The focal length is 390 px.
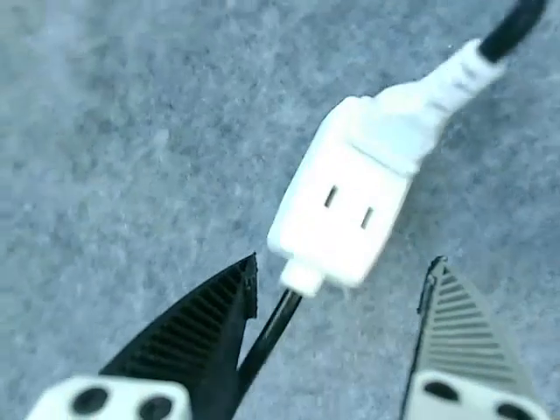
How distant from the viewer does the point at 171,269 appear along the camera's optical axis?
0.15 m

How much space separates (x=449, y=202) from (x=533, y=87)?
0.04 meters

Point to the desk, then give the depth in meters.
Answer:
(131, 131), 0.127 meters

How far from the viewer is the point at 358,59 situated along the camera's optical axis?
0.389 ft

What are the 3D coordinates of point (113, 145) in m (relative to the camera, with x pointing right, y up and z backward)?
(-0.054, 0.022, -0.129)

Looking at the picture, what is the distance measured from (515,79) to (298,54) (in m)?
0.07

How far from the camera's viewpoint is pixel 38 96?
12.2cm

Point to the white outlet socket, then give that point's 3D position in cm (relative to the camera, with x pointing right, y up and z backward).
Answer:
(345,205), at (1.9, 0.2, -11.1)

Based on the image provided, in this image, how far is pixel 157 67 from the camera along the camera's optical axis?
4.66 inches

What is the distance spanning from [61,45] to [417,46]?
0.342 feet

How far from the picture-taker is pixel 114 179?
0.441 feet

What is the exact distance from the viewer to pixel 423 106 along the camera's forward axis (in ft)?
0.33

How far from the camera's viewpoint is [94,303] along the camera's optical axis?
15.8 cm

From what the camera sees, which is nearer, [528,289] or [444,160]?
[444,160]

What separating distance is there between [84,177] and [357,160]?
90mm

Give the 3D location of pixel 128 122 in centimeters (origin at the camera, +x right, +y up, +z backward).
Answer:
(-4.8, 2.8, -12.6)

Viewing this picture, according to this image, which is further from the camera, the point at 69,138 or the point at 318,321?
the point at 318,321

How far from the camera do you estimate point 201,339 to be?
0.300 feet

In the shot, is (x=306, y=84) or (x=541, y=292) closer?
(x=306, y=84)
